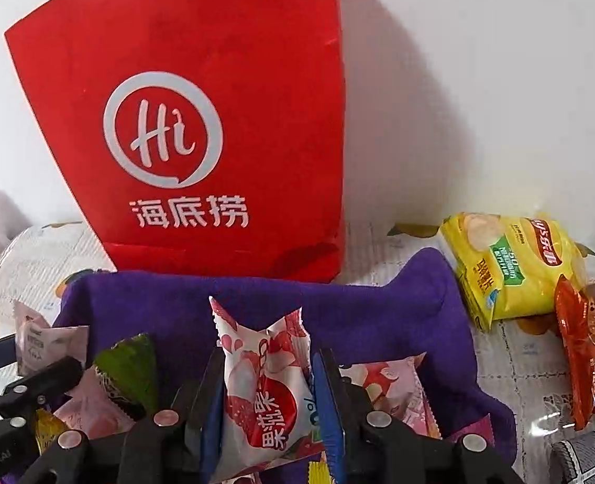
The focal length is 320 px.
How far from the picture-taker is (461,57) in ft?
0.767

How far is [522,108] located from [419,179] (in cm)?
14.4

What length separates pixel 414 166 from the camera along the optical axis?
12.42 inches

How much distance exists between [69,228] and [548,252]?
59.0cm

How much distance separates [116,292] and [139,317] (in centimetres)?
3.2

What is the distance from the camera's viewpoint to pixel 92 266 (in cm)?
32.5

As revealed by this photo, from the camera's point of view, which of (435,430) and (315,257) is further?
(315,257)

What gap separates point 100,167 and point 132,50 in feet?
0.320

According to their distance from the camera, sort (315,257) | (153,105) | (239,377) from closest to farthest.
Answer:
1. (239,377)
2. (153,105)
3. (315,257)

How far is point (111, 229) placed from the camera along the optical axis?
0.255 metres

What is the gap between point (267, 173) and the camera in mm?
201

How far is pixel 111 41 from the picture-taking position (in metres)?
0.140

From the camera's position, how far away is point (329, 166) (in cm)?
19.7

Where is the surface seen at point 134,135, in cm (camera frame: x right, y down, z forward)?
(-10.5, -7.2, 18.4)

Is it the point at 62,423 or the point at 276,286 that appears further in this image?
the point at 276,286

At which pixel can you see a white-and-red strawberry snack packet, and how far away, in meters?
(266, 390), 0.102 meters

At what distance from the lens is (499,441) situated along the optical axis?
138 millimetres

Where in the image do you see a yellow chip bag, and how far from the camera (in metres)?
[506,265], 0.226 metres

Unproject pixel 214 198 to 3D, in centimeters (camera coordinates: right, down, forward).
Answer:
(-5.7, -3.1, 21.7)
